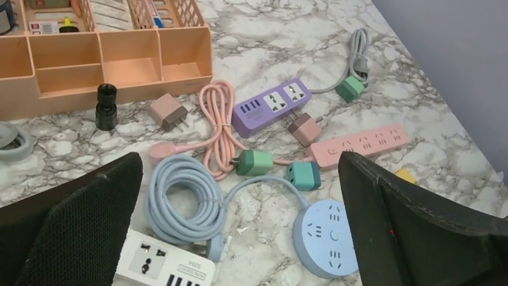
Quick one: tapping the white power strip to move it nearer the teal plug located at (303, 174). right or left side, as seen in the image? left
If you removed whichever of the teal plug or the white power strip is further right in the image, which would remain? the white power strip
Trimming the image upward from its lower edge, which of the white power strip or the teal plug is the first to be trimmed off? the white power strip
